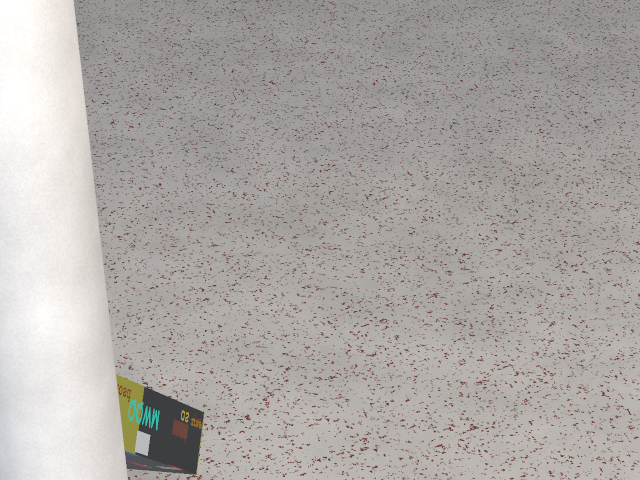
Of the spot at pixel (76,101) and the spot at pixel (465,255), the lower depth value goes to the spot at pixel (76,101).
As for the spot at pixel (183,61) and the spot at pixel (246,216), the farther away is the spot at pixel (183,61).
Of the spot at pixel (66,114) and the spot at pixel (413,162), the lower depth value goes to the spot at pixel (66,114).
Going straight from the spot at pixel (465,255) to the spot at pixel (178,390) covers 30cm.
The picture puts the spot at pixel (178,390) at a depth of 118cm.
